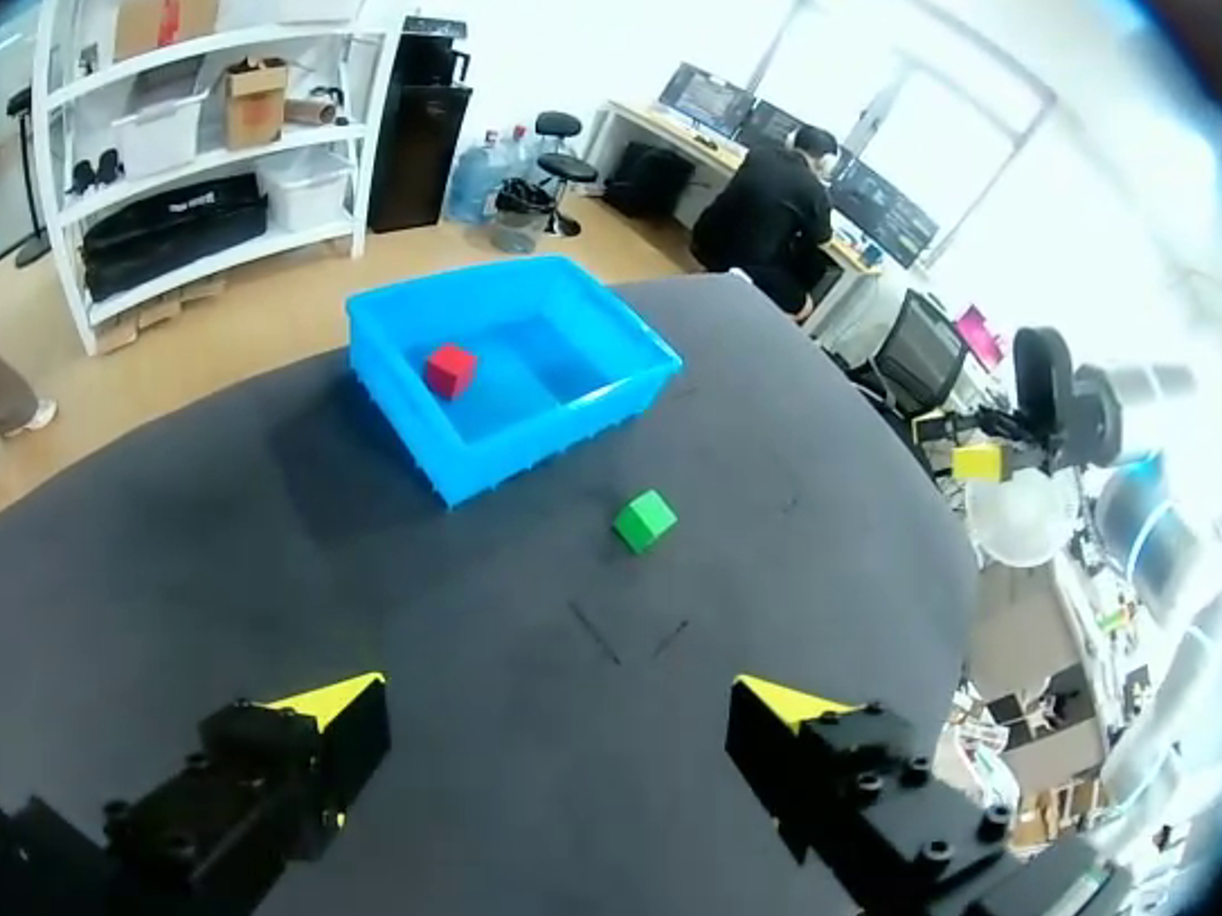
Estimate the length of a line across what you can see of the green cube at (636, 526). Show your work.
Real span: about 4.3 cm
Edge pixels: (619, 541), (664, 503)
Span in the image = sqrt((664 - 619)^2 + (541 - 503)^2) = 59 px
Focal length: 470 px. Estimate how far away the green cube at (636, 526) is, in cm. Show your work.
Depth = focal length * real span / span in the image = 470 * 4.3 / 59 = 34.3 cm
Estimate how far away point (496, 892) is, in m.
0.200
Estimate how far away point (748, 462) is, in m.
0.453
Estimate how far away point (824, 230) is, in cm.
146.2
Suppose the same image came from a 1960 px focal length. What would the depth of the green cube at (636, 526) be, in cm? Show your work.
Depth = focal length * real span / span in the image = 1960 * 4.3 / 59 = 142.8 cm
